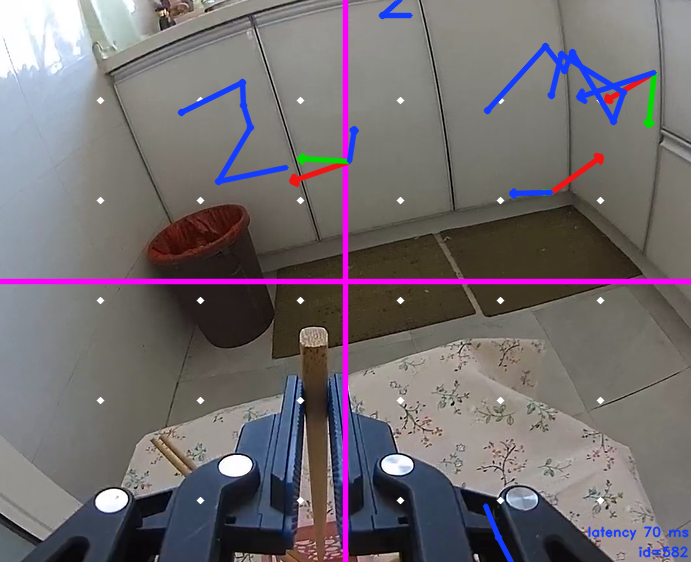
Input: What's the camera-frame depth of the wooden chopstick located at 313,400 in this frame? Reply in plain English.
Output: It's about 116 millimeters away.
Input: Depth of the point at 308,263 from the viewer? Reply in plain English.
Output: I'd estimate 1208 millimeters.
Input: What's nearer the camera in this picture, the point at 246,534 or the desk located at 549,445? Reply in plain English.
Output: The point at 246,534.
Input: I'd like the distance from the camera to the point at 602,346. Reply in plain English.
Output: Looks like 728 millimeters.
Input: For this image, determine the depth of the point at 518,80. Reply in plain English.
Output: About 898 millimeters from the camera.
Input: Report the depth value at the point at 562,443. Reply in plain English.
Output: About 353 millimeters.
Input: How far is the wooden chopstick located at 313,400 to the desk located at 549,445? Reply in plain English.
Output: Straight line: 357 millimeters.
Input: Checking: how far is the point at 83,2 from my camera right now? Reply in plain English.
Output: About 661 millimeters.
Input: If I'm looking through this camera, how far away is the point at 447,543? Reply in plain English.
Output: I'd say 57 millimeters.
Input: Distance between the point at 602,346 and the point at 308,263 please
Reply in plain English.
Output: It's about 846 millimeters.
